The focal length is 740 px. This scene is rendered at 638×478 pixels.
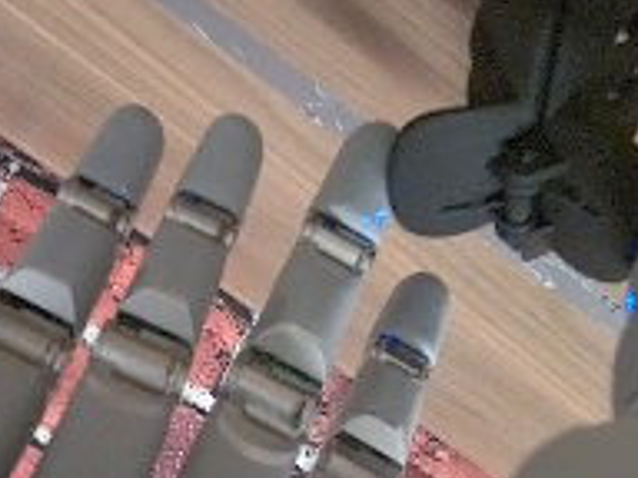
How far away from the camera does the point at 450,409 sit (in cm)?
44.7

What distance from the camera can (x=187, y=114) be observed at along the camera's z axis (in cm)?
31.1

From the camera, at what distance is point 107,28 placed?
0.288m

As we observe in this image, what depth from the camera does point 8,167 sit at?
0.501 meters

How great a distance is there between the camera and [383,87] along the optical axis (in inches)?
9.14

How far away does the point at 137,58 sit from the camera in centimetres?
29.5

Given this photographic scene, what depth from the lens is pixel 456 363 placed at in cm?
38.3

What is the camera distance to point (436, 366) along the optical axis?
15.73 inches

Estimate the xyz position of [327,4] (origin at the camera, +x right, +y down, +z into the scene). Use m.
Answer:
(0.000, -0.056, 0.217)

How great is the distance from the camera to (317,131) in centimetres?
27.0
